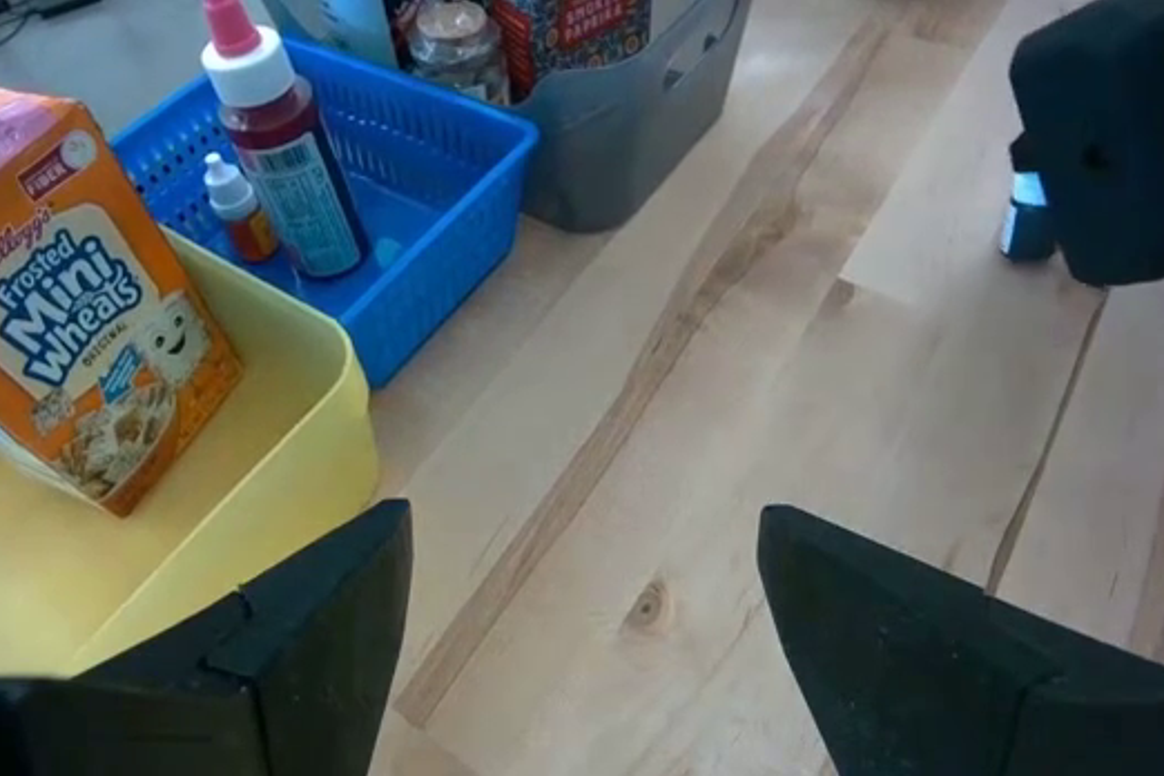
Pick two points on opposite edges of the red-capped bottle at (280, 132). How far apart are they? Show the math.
Actual size ≈ 3.1 cm
Opposite edges: (238, 152), (317, 116)
Size in the image = √((317 - 238)² + (152 - 116)²) = 87 px
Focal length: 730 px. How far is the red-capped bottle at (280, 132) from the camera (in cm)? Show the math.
Distance from the camera = focal length × actual size / size in the image = 730 × 3.1 / 87 = 26.0 cm
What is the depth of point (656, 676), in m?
0.211
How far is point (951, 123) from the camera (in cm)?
32.4
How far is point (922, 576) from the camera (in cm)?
7.9
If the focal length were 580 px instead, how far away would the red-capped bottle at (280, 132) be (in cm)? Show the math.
Distance from the camera = focal length × actual size / size in the image = 580 × 3.1 / 87 = 20.7 cm
